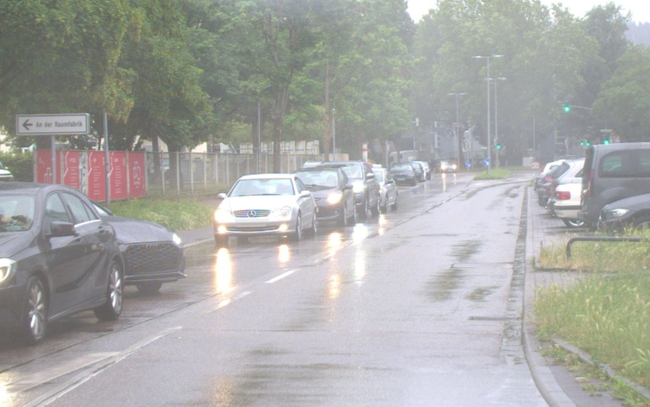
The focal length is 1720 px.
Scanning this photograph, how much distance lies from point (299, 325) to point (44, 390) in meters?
5.42

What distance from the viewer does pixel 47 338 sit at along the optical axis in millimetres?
14787

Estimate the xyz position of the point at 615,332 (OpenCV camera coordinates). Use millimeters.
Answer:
(2218, 978, 13199)

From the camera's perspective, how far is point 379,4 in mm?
68374

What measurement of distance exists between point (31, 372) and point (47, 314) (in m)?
0.94

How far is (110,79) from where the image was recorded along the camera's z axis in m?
37.7

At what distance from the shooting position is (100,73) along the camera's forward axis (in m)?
35.9

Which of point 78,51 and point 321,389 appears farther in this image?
point 78,51

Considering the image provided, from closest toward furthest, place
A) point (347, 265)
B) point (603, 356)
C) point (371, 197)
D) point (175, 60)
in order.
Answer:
point (603, 356)
point (347, 265)
point (371, 197)
point (175, 60)

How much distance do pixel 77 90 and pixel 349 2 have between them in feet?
66.4

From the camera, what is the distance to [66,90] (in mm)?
35928

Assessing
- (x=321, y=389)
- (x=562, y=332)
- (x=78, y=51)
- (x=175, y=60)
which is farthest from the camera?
(x=175, y=60)

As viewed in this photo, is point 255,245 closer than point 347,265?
No

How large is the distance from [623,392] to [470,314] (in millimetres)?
6818

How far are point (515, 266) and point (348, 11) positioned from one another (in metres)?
31.3

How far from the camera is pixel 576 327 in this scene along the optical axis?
14.7m

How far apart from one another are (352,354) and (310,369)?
859 millimetres

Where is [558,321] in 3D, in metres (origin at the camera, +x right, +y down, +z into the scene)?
(2.06, 1.03, 15.20)

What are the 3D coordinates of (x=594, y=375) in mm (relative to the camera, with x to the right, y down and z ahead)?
(1921, 1218, 12330)

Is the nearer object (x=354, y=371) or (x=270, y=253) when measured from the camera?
(x=354, y=371)

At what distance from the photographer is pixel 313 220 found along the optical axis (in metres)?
34.3

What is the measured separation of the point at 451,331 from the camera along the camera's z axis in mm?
16507

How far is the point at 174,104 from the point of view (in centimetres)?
5358
